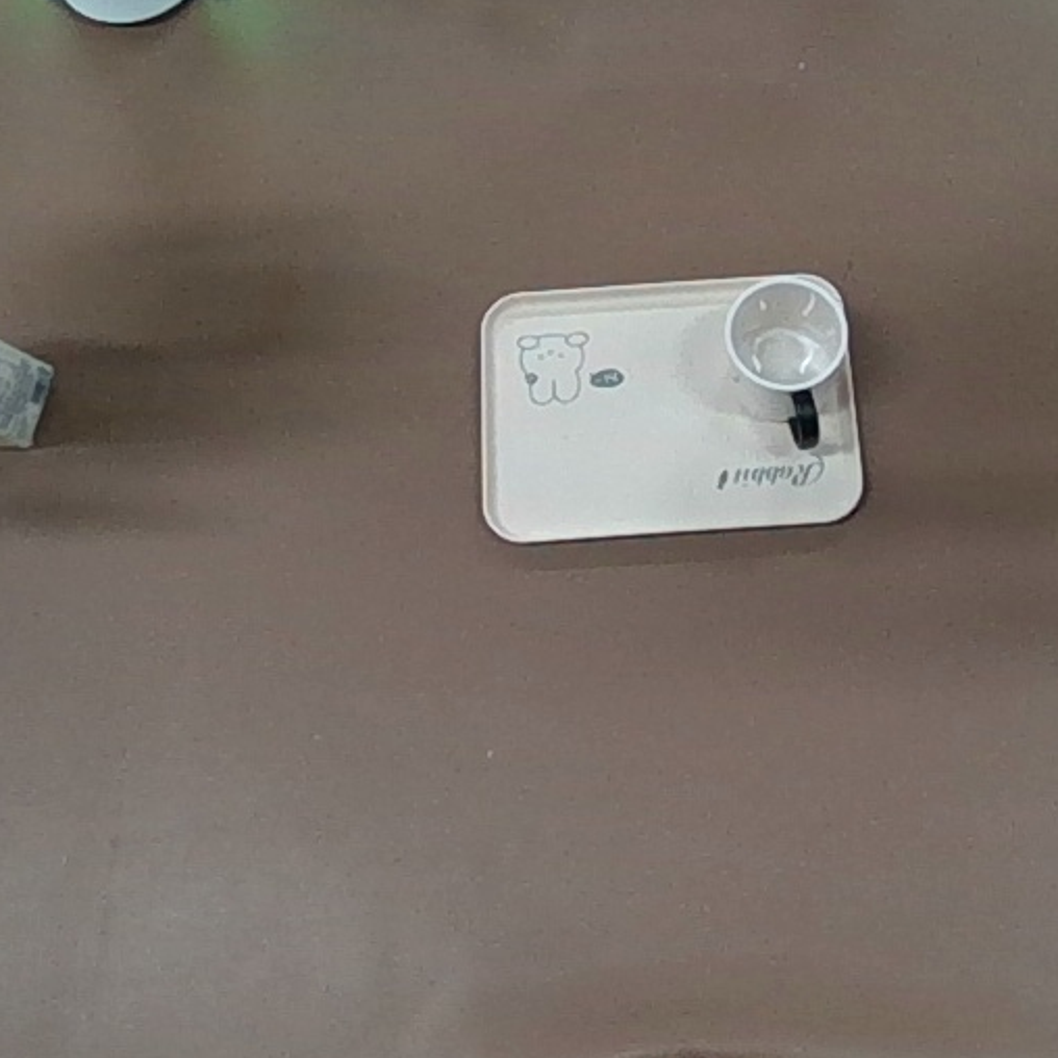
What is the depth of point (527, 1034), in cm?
96.6
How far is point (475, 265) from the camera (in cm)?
119.6
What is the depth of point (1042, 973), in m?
0.979
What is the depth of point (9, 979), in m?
0.995
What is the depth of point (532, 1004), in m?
0.976
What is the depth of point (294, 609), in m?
1.087
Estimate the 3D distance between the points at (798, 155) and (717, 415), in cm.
26.3
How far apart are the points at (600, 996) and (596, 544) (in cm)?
33.5
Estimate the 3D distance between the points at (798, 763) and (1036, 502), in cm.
28.4
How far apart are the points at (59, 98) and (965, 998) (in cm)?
108.7
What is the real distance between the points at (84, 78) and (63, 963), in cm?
76.9
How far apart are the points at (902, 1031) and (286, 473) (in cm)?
63.8
